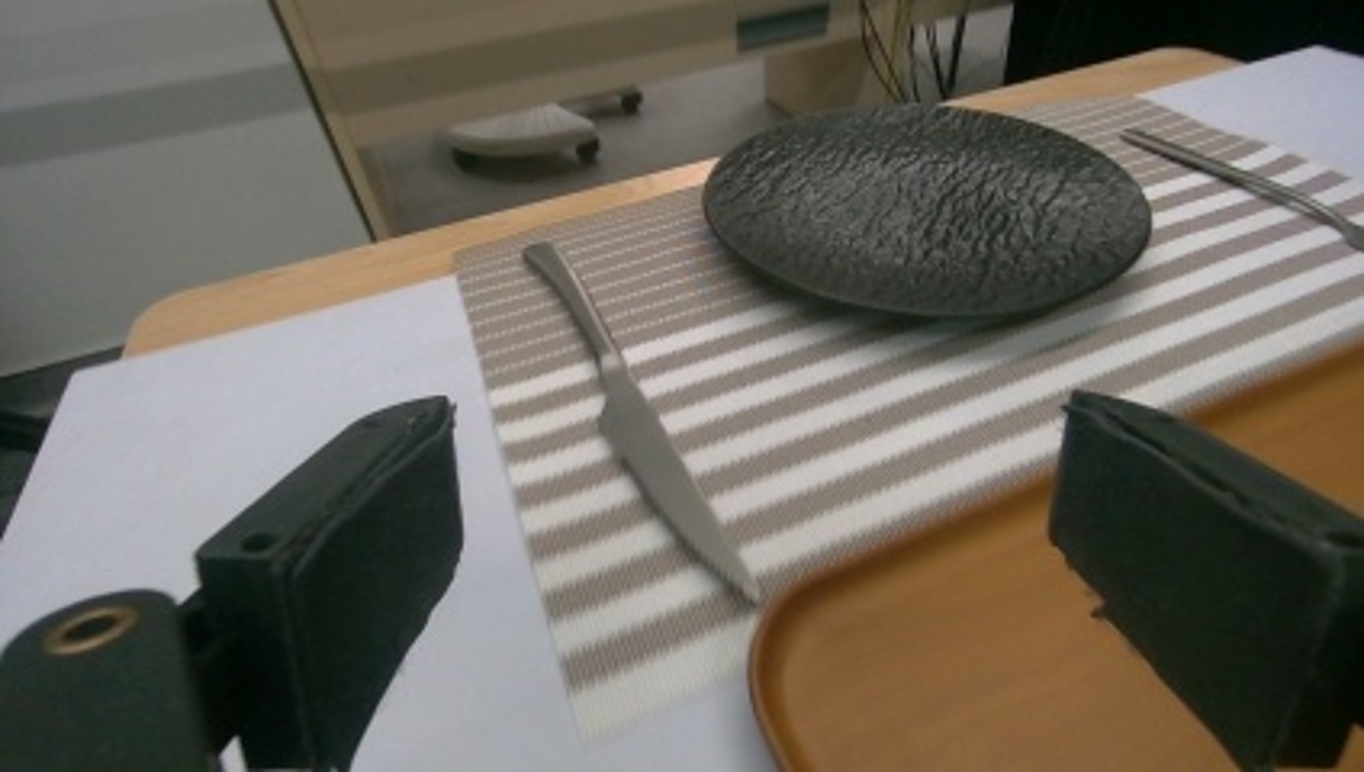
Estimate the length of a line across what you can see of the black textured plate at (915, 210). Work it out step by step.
True size ≈ 20.1 cm
Edge pixels: (705, 193), (1151, 227)
Size in the image = √((1151 − 705)² + (227 − 193)²) = 447 px
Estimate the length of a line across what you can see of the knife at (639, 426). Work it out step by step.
True size ≈ 1.9 cm
Edge pixels: (612, 442), (657, 416)
Size in the image = √((657 − 612)² + (442 − 416)²) = 52 px
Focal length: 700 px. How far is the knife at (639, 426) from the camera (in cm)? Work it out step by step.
Depth = focal length × true size ÷ size in the image = 700 × 1.9 ÷ 52 = 25.6 cm
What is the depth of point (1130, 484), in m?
0.08
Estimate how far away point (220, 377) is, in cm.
30.7
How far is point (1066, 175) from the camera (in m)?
0.35
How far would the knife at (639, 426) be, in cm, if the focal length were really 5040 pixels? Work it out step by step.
Depth = focal length × true size ÷ size in the image = 5040 × 1.9 ÷ 52 = 184.2 cm
